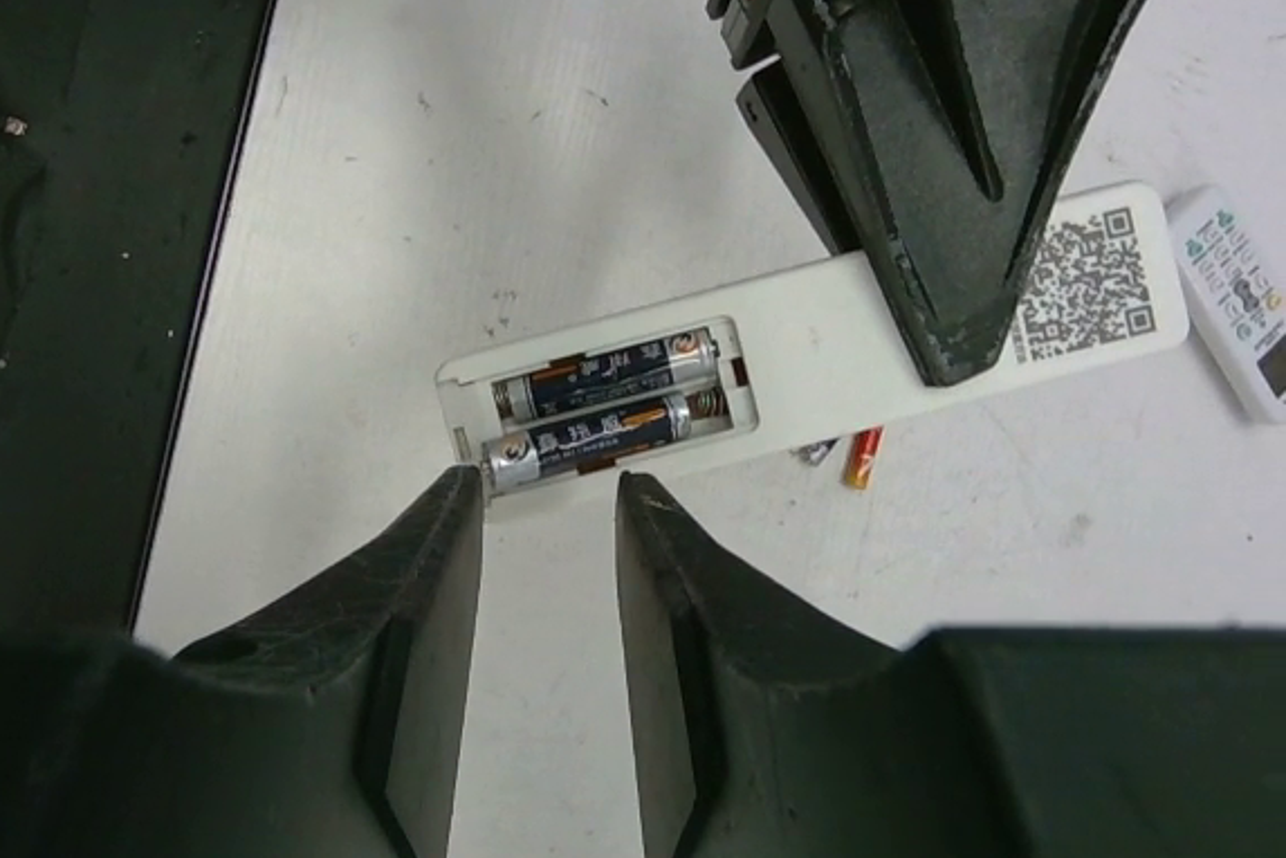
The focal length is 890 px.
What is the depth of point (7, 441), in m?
0.34
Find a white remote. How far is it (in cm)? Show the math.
Position in the image: (1233, 286)
Edge pixels: (1210, 186), (1269, 421)
Size in the image = sqrt((1269 - 1210)**2 + (421 - 186)**2) = 242 px
Actual size ~ 13.0 cm
Distance from the camera = focal length * actual size / size in the image = 890 * 13.0 / 242 = 47.8 cm
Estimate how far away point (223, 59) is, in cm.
35.2
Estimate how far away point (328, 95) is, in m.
0.36
